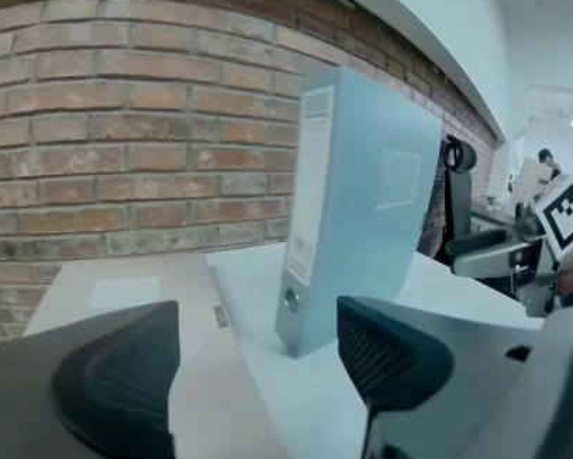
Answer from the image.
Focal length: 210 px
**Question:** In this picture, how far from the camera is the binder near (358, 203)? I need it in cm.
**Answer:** 20.4 cm.

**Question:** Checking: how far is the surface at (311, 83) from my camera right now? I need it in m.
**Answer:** 0.168 m.

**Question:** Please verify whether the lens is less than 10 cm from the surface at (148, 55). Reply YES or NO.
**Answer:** NO.

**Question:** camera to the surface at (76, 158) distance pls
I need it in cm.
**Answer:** 25.9 cm.

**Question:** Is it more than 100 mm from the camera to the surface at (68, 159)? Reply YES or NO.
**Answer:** YES.

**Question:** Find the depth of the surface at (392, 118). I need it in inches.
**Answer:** 7.6 in.

